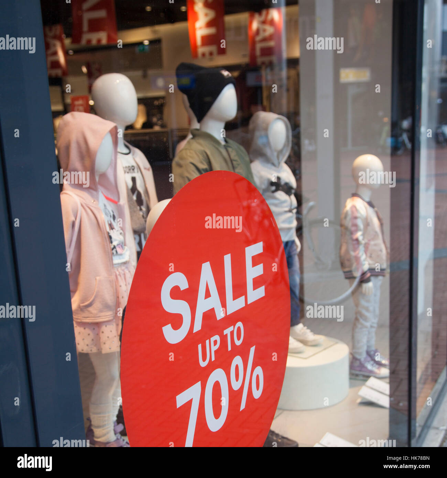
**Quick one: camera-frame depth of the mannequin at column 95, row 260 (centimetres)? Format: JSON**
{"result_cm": 235.0}

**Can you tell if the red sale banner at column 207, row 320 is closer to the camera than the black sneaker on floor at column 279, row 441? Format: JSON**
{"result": true}

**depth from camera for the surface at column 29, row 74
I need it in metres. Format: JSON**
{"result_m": 2.000}

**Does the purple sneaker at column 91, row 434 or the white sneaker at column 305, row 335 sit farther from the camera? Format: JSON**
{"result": "white sneaker"}

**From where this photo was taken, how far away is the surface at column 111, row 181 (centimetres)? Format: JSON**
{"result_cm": 241.1}

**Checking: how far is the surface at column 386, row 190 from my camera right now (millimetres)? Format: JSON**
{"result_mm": 4052}

